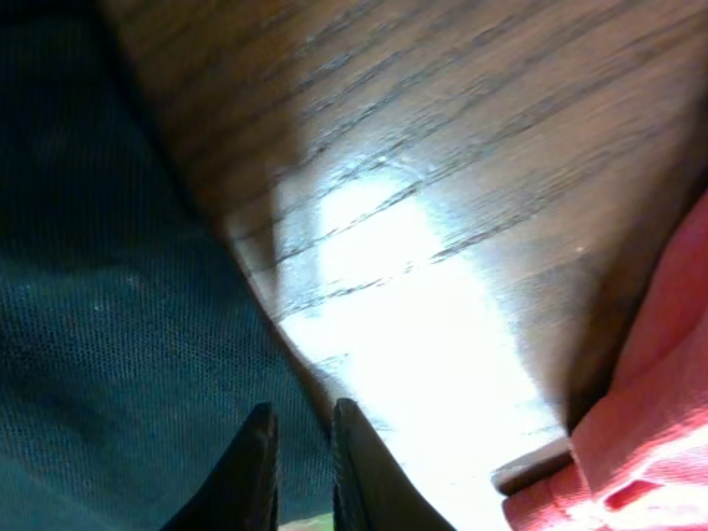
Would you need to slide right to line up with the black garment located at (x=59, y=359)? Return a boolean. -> False
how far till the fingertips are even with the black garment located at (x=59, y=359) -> It's 1.0 centimeters.
